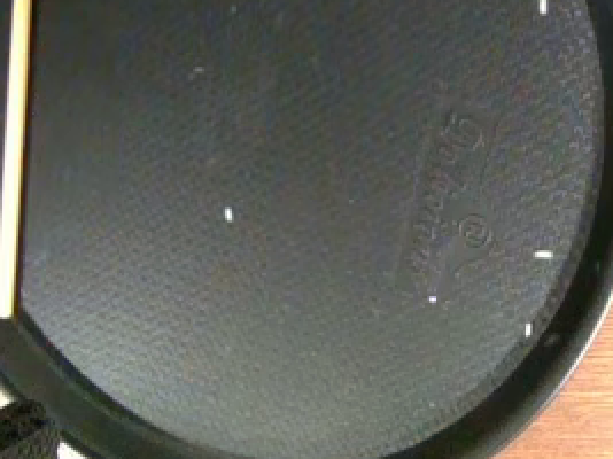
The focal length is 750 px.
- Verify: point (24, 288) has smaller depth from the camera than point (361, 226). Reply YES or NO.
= NO
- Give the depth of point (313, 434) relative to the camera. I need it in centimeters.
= 35.9
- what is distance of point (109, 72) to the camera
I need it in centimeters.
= 36.2
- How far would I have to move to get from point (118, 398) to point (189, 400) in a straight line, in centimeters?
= 4.2
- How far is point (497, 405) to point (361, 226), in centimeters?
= 9.5
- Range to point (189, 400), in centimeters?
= 38.5
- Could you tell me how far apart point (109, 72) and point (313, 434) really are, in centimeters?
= 19.6
